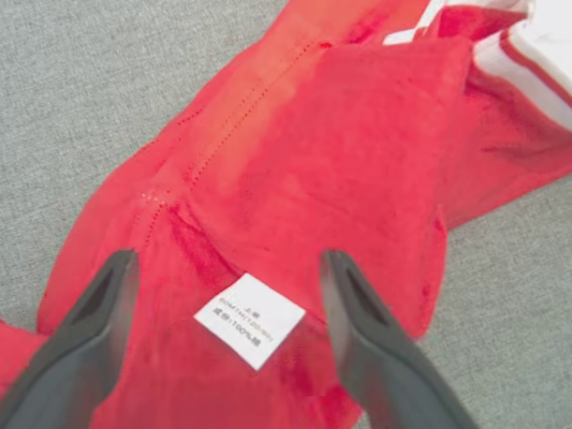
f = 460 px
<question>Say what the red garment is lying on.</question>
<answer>The red garment is lying on a grey surface.</answer>
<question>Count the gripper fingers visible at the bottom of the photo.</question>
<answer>Two gripper fingers</answer>
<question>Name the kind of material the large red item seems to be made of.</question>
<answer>Soft fabric</answer>
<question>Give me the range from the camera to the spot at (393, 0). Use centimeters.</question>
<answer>22.7 cm</answer>
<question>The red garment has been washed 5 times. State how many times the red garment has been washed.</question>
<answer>The red garment has been washed 5 times.</answer>
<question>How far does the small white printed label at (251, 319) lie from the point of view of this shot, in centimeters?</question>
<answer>14.8 cm</answer>
